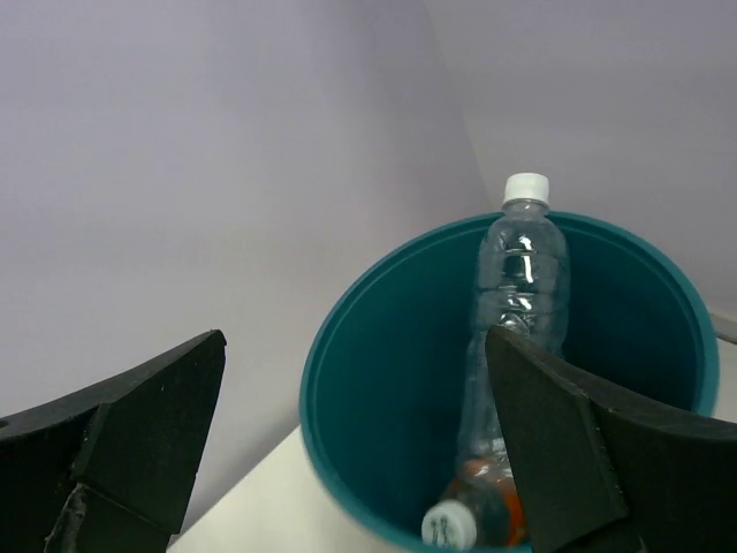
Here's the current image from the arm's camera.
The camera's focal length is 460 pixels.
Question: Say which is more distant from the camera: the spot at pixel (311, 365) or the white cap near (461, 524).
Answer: That would be the spot at pixel (311, 365).

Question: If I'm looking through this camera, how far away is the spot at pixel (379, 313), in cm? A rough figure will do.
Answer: Depth: 36cm.

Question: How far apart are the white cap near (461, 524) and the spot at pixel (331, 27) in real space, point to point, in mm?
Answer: It comes to 482mm.

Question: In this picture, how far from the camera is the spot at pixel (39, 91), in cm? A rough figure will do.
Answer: 38cm.

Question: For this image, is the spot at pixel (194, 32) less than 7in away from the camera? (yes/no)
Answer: no

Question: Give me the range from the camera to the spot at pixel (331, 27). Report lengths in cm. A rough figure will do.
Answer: Roughly 49cm from the viewpoint.

